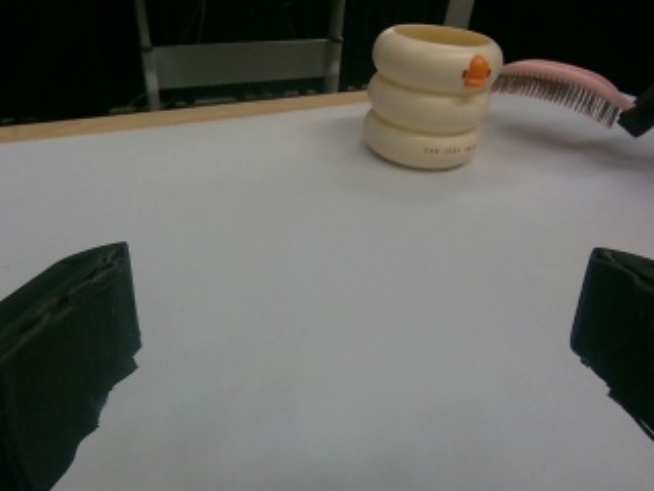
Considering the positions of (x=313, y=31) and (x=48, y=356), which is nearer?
(x=48, y=356)

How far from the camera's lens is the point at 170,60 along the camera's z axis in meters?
1.593

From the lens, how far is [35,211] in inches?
11.21

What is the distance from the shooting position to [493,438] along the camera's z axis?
18.3 centimetres

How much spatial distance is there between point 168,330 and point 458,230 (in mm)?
200

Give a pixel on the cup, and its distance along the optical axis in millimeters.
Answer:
(436, 97), 342 millimeters

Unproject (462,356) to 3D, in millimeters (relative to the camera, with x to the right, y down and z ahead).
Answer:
(66, 54, 217)

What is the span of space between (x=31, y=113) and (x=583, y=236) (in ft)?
6.363

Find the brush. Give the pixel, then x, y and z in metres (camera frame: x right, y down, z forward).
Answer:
(561, 93), at (0.221, -0.144, 0.424)

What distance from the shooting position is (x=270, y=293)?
9.49 inches

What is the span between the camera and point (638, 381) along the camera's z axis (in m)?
0.077

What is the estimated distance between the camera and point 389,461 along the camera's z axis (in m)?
0.171

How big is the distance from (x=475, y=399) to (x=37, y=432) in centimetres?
17.8

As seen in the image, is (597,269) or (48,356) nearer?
(48,356)

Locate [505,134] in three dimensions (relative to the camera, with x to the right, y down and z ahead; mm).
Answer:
(186, -117, 469)

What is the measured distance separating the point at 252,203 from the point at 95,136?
0.590 feet

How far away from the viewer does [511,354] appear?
0.723ft

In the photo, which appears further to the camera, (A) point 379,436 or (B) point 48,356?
(A) point 379,436

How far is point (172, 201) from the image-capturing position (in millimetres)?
308
